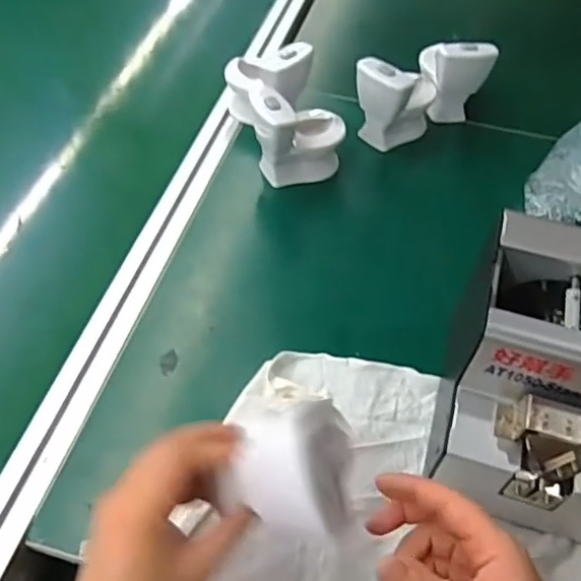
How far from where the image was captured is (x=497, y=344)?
0.381m

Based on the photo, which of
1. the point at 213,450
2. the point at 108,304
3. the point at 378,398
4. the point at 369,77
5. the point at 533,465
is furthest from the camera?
the point at 369,77

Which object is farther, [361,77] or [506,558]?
[361,77]

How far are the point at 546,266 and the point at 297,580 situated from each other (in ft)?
0.941

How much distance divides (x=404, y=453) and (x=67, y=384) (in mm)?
288

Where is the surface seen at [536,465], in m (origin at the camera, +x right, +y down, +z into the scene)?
(0.163, 0.117, 0.391)

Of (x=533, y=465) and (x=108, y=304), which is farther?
(x=108, y=304)

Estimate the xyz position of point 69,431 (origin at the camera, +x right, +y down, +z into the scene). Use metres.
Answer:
(-0.179, 0.114, 0.477)

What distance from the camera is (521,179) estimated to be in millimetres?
669

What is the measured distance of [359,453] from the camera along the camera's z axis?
1.542 feet

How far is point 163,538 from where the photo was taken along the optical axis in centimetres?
32.6

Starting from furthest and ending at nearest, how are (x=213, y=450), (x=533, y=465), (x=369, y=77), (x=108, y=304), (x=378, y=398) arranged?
(x=369, y=77) > (x=108, y=304) > (x=378, y=398) > (x=533, y=465) > (x=213, y=450)

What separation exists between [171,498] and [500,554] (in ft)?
0.598

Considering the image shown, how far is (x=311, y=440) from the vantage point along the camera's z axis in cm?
31.4

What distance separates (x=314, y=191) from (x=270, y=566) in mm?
399

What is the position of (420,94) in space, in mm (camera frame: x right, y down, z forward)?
(148, -223, 690)

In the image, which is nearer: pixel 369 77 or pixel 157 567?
pixel 157 567

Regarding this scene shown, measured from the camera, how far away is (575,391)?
0.391m

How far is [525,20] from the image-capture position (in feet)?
3.114

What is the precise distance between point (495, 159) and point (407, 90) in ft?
0.495

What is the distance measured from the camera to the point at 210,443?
13.95 inches

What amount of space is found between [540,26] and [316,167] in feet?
1.759

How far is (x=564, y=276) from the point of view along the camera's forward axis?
43.3 cm
